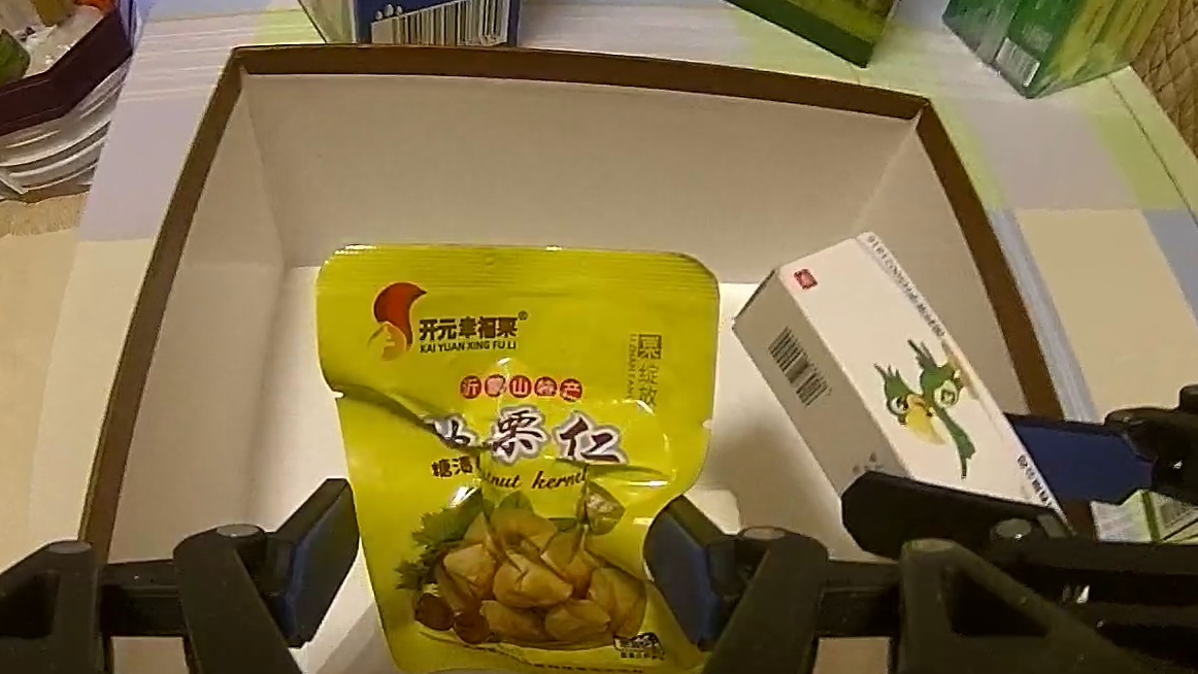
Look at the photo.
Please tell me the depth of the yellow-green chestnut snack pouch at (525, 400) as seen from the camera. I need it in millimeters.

About 143 mm

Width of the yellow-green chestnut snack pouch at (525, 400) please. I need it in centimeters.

About 6.8 cm

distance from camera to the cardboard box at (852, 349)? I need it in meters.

About 0.162 m

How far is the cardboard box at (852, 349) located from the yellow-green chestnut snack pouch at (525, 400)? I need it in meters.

About 0.077 m

